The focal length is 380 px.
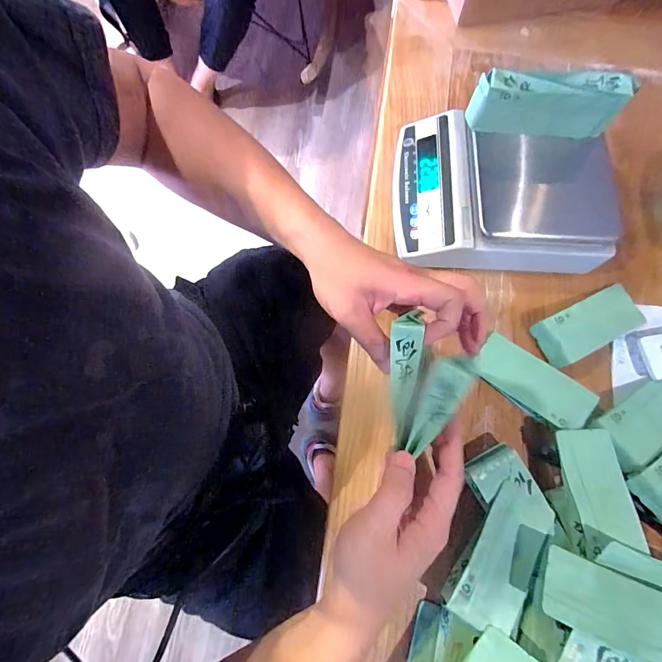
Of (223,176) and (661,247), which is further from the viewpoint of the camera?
(661,247)

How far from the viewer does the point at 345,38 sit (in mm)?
1756

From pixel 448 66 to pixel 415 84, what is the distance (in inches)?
2.16

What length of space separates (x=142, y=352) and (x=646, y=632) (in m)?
0.457

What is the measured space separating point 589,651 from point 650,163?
0.588 meters

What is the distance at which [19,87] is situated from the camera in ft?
0.688

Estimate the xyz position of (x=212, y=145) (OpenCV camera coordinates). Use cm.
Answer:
(-10.2, -16.1, 32.7)

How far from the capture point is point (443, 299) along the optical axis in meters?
0.276

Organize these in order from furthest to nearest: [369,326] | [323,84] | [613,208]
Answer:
[323,84] → [613,208] → [369,326]

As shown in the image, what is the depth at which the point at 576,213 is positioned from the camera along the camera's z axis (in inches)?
18.05

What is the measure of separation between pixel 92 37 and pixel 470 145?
383 mm

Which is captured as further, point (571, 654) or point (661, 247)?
point (661, 247)

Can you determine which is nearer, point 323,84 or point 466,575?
point 466,575

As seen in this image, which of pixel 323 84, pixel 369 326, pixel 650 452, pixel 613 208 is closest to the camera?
pixel 369 326

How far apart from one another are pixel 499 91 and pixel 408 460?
1.247 ft

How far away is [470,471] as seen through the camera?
392mm

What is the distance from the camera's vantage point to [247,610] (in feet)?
1.590

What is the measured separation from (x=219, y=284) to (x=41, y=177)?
38.1 cm

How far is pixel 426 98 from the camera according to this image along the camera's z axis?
0.540 m

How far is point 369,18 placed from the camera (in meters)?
1.495

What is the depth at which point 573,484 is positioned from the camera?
374mm

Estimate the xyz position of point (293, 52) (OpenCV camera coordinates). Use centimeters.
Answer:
(-13.5, -99.5, 134.8)

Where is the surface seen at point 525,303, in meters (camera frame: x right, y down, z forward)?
(0.239, -0.034, 0.464)
